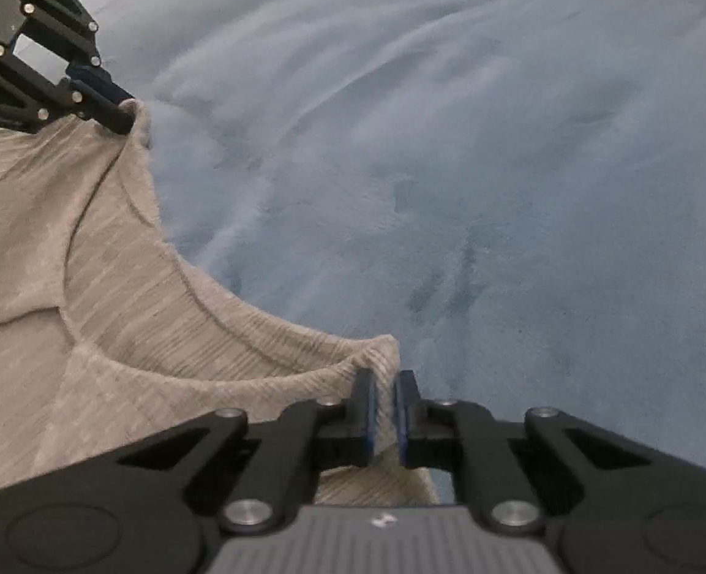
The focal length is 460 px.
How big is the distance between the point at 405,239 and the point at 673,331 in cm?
12.7

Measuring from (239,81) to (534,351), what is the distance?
0.238 meters

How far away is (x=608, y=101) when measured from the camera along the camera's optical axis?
0.723 ft

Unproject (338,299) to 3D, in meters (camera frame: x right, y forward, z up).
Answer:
(-0.006, 0.189, -0.005)

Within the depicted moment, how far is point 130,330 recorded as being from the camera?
189 millimetres

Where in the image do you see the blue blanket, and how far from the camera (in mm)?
(461, 113), 229 mm

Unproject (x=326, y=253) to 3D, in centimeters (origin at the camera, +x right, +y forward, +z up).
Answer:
(-1.2, 20.1, 1.5)

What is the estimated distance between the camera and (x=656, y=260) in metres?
0.175

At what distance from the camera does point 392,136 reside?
0.746 ft

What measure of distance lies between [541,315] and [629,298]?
0.042m

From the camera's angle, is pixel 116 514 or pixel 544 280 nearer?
pixel 116 514

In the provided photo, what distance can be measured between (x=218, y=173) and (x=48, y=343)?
0.128 m

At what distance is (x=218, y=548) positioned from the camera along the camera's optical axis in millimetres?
51

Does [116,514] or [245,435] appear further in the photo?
[245,435]

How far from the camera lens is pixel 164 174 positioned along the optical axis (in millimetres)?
242

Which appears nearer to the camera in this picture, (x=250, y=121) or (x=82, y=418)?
(x=82, y=418)

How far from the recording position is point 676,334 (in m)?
0.159

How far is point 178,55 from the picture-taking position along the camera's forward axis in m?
0.295
